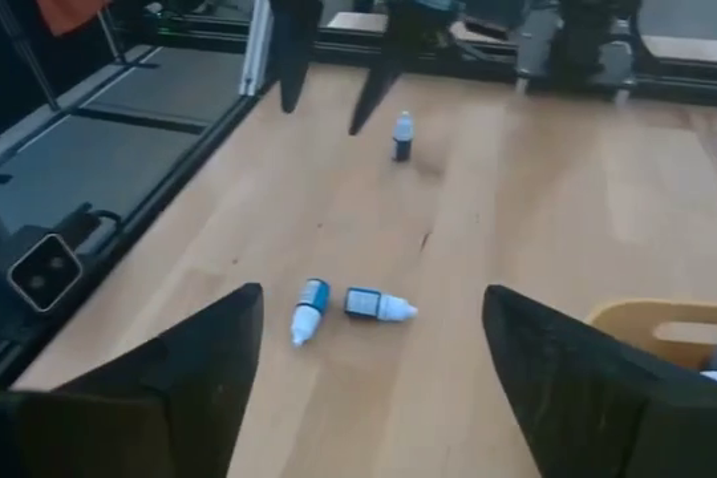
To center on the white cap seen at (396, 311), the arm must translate right.
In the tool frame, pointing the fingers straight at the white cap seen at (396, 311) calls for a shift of 1.1 in to the right and 3.4 in down.
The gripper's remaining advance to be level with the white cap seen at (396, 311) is 5.9 in.
